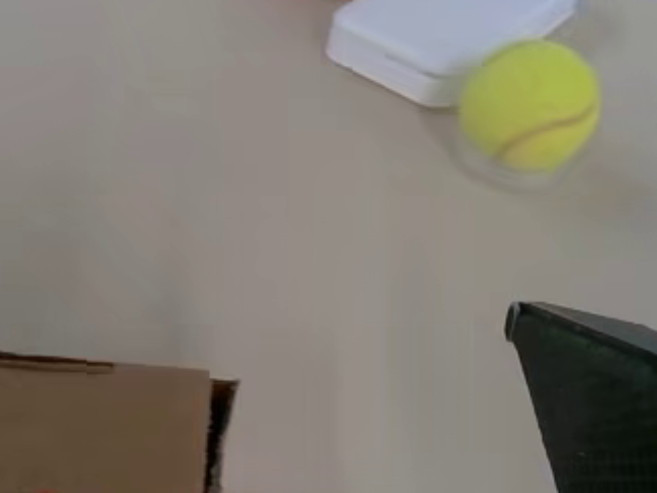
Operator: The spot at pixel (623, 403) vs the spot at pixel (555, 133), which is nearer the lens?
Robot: spot at pixel (623, 403)
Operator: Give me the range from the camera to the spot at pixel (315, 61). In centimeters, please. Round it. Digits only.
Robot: 47
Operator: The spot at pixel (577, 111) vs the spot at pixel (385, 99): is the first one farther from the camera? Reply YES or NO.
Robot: NO.
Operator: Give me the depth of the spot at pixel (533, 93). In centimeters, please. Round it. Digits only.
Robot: 38
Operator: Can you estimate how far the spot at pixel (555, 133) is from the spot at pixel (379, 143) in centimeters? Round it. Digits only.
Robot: 8
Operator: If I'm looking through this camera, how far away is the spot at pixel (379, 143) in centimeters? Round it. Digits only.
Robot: 41
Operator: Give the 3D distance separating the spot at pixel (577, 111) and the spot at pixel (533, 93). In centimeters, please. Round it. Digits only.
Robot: 2
